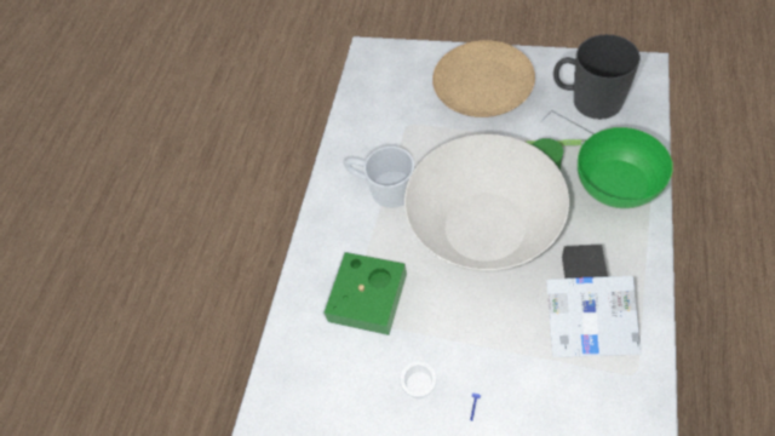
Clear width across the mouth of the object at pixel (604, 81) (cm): 9
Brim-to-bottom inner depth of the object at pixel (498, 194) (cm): 7
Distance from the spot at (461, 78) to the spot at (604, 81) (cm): 25
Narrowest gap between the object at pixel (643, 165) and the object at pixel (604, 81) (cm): 5
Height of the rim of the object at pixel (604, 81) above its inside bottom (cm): 10
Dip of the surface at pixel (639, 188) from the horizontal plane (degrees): 1
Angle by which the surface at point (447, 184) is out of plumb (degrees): 39
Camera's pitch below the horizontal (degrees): 57
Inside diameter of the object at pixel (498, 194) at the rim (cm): 22
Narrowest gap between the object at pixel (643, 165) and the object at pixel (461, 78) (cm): 13
